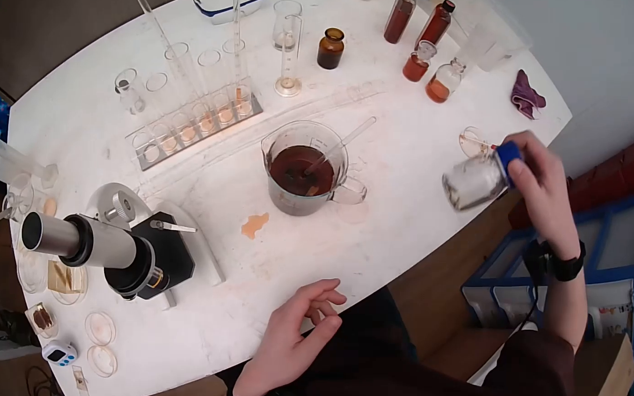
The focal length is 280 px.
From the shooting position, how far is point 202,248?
0.36m

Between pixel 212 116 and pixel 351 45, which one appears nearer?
pixel 212 116

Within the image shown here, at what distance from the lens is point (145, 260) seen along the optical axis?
216 mm

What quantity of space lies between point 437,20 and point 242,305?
628 mm

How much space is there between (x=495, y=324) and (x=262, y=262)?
1.30 metres

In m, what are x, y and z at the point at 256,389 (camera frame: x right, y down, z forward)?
(-0.070, 0.243, 0.286)

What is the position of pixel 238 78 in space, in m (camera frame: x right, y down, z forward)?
(-0.112, -0.176, 0.373)

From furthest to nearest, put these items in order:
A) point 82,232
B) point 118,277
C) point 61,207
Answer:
point 61,207, point 118,277, point 82,232

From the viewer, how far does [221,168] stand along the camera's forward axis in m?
0.41

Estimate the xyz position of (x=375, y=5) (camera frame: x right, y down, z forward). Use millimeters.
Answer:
(165, -503, 593)

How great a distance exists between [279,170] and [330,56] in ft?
0.87

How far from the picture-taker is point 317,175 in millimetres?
380

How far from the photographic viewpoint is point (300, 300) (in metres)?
0.31

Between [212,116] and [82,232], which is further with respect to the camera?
[212,116]

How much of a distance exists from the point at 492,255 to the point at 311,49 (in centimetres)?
133.9

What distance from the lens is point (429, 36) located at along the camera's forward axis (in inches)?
18.54

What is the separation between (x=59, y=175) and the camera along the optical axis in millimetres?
369

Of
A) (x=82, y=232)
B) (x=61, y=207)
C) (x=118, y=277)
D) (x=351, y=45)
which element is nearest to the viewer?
(x=82, y=232)

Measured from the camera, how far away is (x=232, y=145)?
0.43m

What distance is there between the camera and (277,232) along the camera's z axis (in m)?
0.41

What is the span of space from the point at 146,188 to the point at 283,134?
0.818 ft

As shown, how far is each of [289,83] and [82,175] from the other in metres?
0.42

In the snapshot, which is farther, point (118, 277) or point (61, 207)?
point (61, 207)
